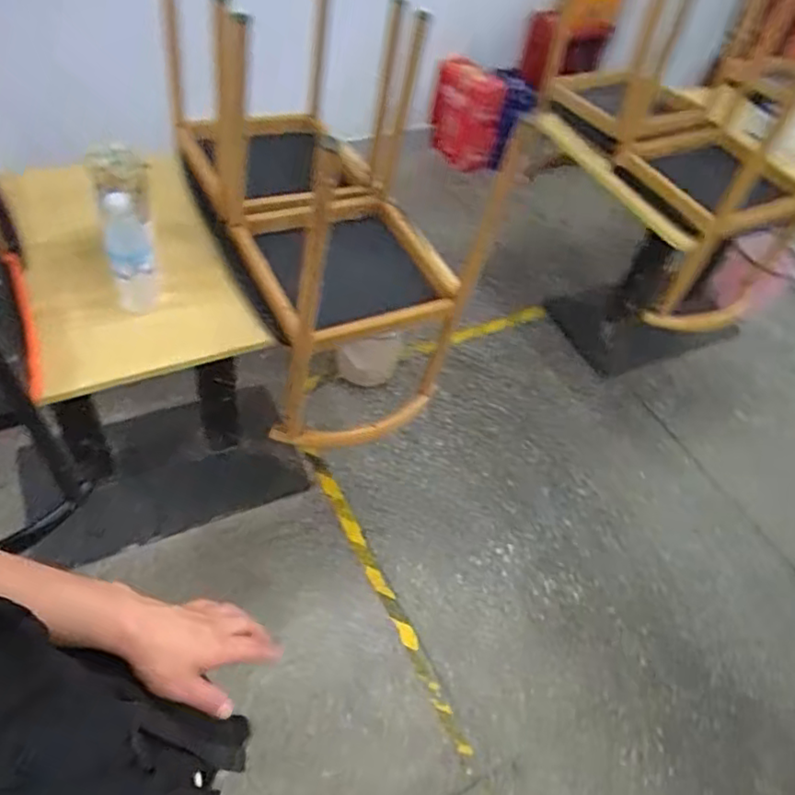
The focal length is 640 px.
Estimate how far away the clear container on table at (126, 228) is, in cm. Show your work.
Edges: (111, 144), (147, 309)
True size ≈ 26.1 cm
Size in the image = sqrt((147 - 111)^2 + (309 - 144)^2) = 169 px
Depth = focal length * true size / size in the image = 640 * 26.1 / 169 = 98.8 cm
